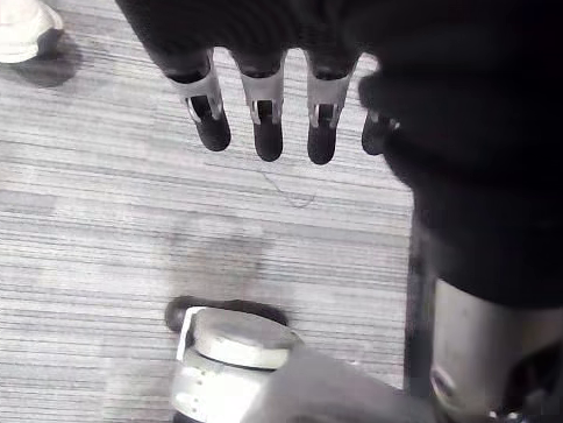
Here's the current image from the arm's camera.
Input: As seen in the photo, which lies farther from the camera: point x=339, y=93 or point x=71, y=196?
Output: Point x=71, y=196
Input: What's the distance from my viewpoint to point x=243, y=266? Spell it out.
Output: Fifty-six centimetres
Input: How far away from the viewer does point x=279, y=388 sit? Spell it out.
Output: Nineteen centimetres
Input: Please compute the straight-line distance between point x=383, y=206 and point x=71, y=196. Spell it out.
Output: Forty-nine centimetres
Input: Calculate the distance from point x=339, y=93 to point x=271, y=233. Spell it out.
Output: Forty-four centimetres
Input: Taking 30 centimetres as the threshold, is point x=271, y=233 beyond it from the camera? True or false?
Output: True
